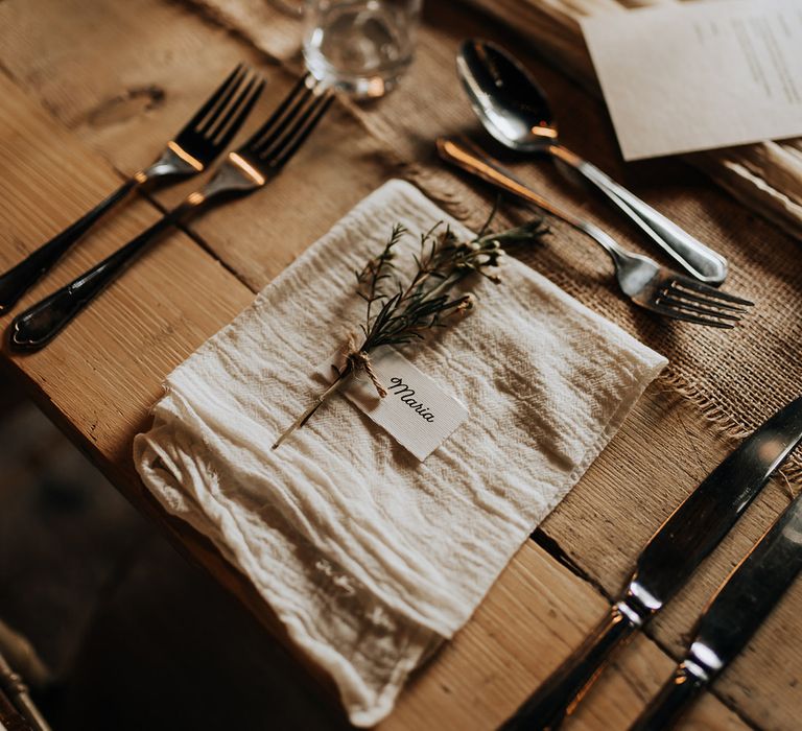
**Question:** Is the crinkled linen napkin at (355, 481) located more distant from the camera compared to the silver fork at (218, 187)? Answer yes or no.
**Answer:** No.

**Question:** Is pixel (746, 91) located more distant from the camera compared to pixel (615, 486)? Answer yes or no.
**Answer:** Yes.

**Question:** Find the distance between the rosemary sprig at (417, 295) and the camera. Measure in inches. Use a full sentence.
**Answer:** The rosemary sprig at (417, 295) has a depth from the camera of 17.9 inches.

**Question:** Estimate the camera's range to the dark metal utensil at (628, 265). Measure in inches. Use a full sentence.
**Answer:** From the viewpoint of this photo, the dark metal utensil at (628, 265) is 19.2 inches away.

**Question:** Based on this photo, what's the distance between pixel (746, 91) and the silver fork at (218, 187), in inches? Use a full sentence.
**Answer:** From pixel (746, 91) to the silver fork at (218, 187) it is 10.9 inches.

